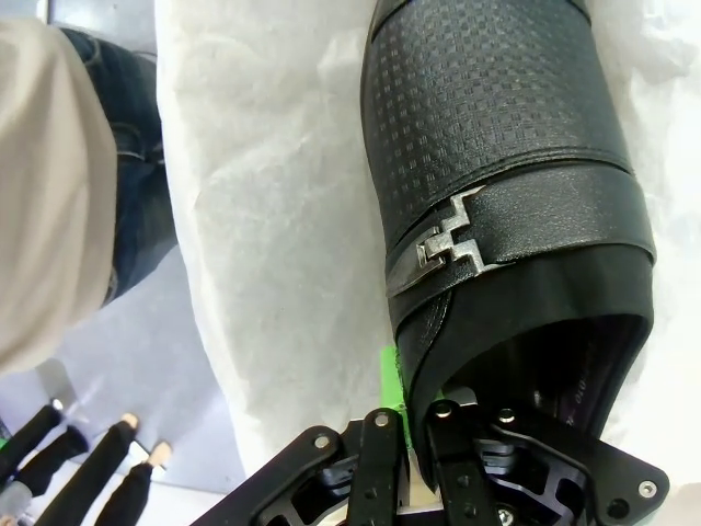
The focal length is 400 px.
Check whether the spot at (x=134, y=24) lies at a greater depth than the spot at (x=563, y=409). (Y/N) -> Y.
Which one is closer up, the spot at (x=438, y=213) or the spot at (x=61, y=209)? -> The spot at (x=438, y=213).
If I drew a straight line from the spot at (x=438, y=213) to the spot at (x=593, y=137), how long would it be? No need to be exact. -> 51mm.
